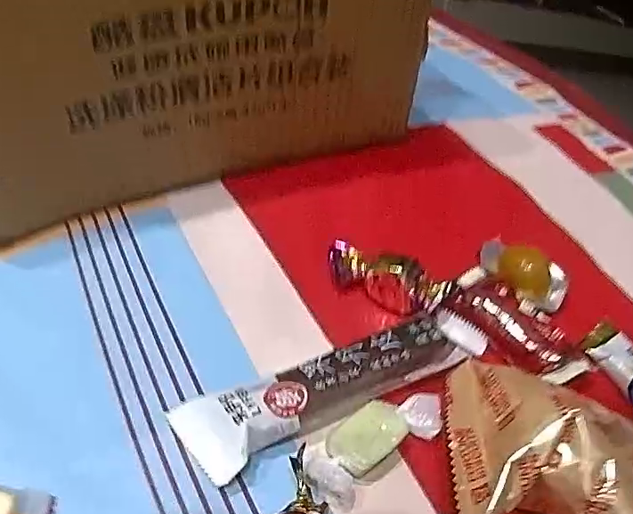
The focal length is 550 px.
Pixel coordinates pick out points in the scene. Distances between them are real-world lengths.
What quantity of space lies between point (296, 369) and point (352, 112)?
0.525 feet

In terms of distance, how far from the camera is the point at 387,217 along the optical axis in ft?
0.870

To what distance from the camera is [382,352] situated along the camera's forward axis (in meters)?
0.183

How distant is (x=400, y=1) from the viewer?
249mm

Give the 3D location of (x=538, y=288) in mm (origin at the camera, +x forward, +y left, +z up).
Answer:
(228, -97, -9)

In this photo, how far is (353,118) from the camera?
0.288 metres

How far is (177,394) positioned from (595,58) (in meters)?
3.340

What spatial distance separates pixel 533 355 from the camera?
19.1 cm

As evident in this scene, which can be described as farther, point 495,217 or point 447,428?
point 495,217

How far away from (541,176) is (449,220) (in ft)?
0.304

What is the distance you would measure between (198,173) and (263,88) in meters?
0.052

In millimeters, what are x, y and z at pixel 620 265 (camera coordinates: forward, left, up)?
(265, -163, 6)

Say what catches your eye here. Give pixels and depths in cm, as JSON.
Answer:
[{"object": "cardboard box", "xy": [173, 46], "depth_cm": 21.4}, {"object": "green candy", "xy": [366, 439], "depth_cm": 16.4}, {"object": "long dark bar", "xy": [322, 386], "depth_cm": 17.1}]

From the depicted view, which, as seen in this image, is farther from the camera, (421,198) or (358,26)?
(421,198)

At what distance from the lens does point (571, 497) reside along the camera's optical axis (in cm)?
13.4

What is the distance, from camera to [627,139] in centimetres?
38.6

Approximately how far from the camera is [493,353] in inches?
7.93

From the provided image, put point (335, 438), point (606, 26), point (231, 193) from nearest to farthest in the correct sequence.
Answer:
point (335, 438)
point (231, 193)
point (606, 26)
